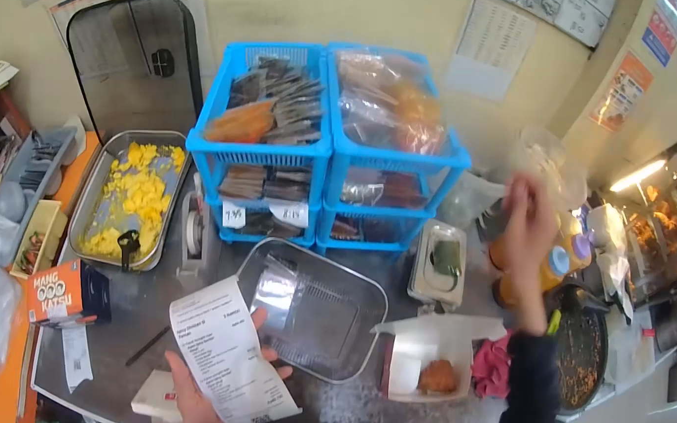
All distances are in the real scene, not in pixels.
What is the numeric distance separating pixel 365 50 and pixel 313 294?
0.48 metres

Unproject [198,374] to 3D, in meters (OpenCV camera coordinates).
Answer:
(-0.130, 0.159, 0.241)

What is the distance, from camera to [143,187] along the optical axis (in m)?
0.64

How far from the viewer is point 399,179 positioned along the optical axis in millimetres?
573

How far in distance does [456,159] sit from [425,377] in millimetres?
411

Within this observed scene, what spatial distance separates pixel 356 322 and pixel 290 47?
1.865 ft

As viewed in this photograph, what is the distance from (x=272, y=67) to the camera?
1.677ft

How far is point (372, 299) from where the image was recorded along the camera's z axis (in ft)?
2.05

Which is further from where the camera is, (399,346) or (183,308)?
(399,346)

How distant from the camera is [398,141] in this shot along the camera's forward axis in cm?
44.3

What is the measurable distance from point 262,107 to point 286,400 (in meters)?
0.36

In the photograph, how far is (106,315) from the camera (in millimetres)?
482

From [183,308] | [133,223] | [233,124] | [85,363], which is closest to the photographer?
[183,308]

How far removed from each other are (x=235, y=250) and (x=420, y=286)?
1.296 feet

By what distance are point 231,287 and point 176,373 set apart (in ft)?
0.34

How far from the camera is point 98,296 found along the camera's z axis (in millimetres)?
469

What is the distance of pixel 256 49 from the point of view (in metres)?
0.54

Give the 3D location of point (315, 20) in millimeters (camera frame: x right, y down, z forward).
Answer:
(-38, -461, 631)

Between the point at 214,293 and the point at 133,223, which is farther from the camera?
the point at 133,223

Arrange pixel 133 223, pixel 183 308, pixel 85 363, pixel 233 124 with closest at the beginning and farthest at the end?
pixel 183 308 < pixel 233 124 < pixel 85 363 < pixel 133 223

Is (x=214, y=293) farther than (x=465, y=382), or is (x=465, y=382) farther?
(x=465, y=382)

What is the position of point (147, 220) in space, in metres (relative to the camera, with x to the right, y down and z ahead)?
(-0.444, 0.018, 0.613)

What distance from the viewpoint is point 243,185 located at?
524mm
